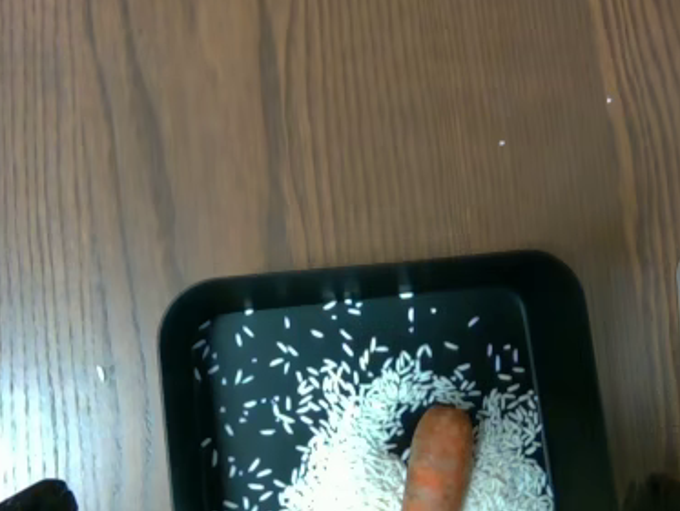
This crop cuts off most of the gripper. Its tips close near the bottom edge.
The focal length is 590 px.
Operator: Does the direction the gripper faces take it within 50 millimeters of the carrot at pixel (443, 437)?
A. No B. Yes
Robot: A. No
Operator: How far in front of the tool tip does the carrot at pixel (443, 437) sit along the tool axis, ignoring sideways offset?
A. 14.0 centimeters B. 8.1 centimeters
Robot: A. 14.0 centimeters
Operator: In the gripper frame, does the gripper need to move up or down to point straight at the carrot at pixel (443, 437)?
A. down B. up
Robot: A. down
